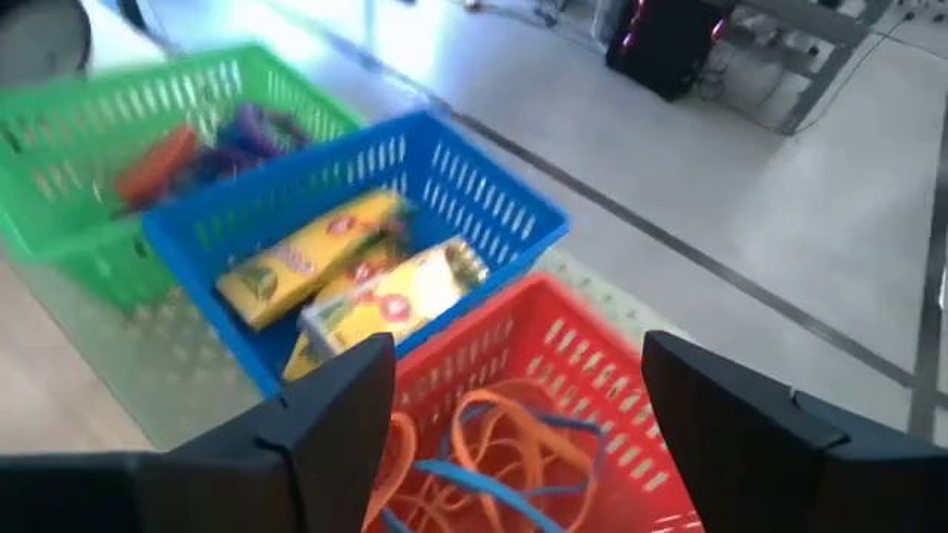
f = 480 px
Query: fingertips—the blue basket at (409,156) distance? Measure in cm. A rough figure will do. Don't use digits.
Result: Nineteen centimetres
Query: fingertips—the green basket at (80,125) distance? Measure in cm. A rough figure will do. Don't use digits.
Result: Twenty-seven centimetres
Query: fingertips—the yellow packet at (277,276) distance? Measure in cm. A rough figure will do. Don't use digits.
Result: Fifteen centimetres
Query: fingertips—the red basket at (531,335) distance? Measure in cm. A rough figure will do. Don't use digits.
Result: Eleven centimetres
